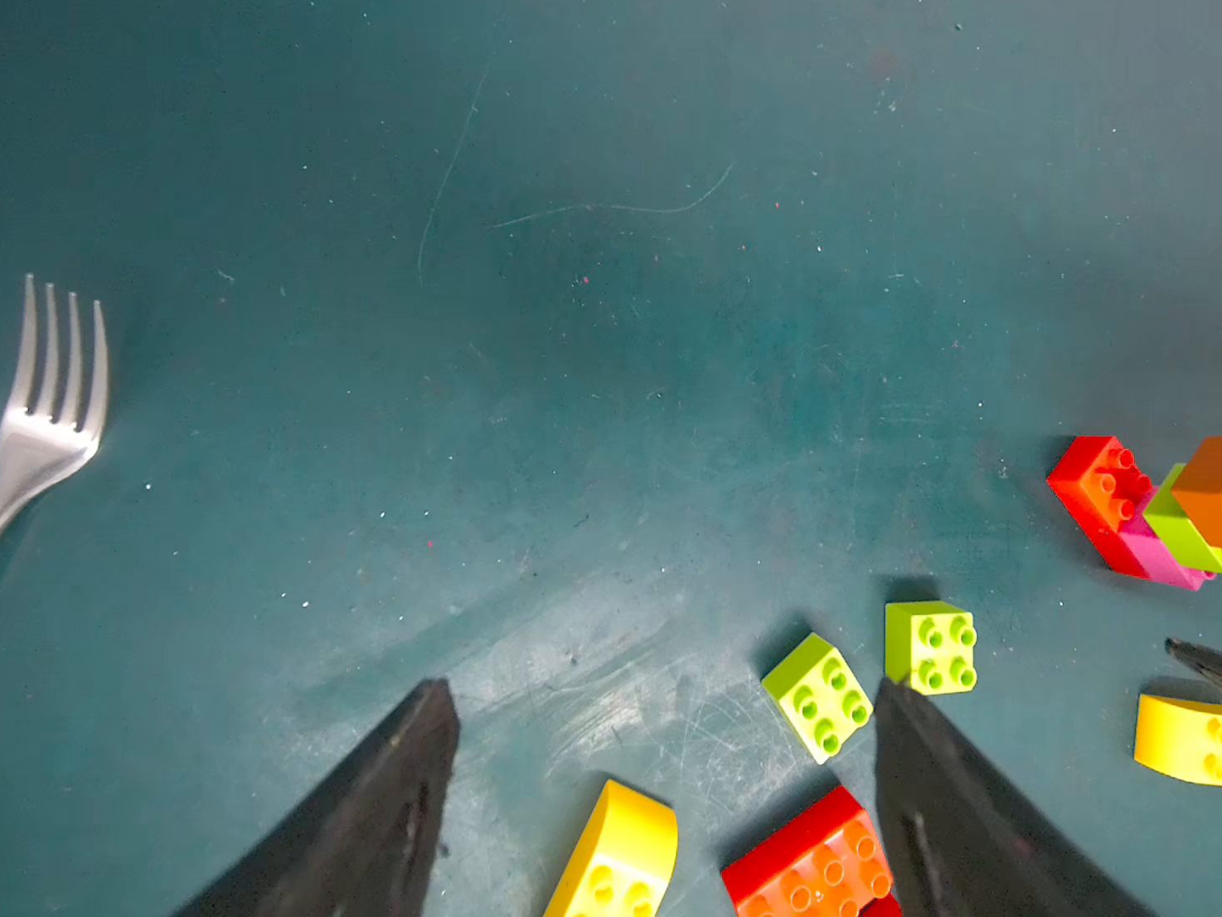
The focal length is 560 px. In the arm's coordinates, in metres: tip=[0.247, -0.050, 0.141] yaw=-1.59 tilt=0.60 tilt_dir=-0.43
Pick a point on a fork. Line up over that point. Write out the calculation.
Fork: at (45, 429)
Where the gripper would land: (584, 566)
Offset right in the picture: about -0.174 m
Offset up in the picture: about 0.051 m
Picture right, in the arm's axes = (cos(yaw), sin(yaw)) = (cos(-1.59), sin(-1.59)) = (-0.019, -1.000)
Picture up, in the arm's axes = (-sin(yaw), cos(yaw)) = (1.000, -0.019)
Move = offset right * picture right + offset up * picture up = -0.174 * (-0.019, -1.000) + 0.051 * (1.000, -0.019) = (0.054, 0.173) m
Goal = tip + move = (0.247, -0.050) + (0.054, 0.173) = (0.301, 0.123) m
Length of the move = sqrt(0.054^2 + 0.173^2) = 0.181 m
Lined up already (within 0.02 m)? 0.181 >= 0.02, so no
